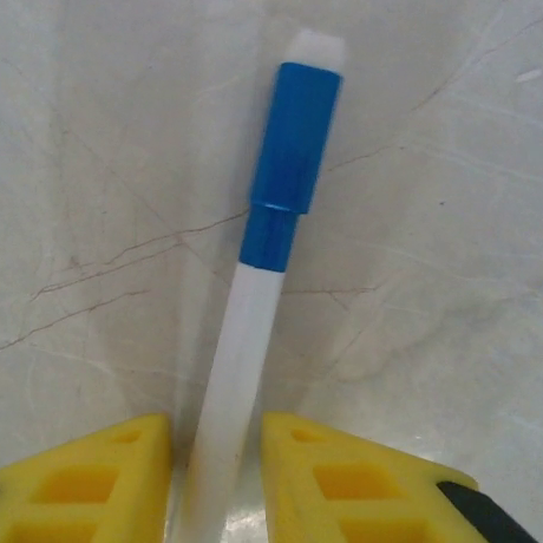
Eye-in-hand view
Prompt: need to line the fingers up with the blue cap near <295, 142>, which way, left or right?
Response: right

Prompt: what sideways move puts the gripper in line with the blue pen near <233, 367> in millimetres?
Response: right: 3

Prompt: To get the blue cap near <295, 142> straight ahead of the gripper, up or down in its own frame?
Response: up

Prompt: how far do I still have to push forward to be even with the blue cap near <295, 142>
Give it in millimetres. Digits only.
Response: 10

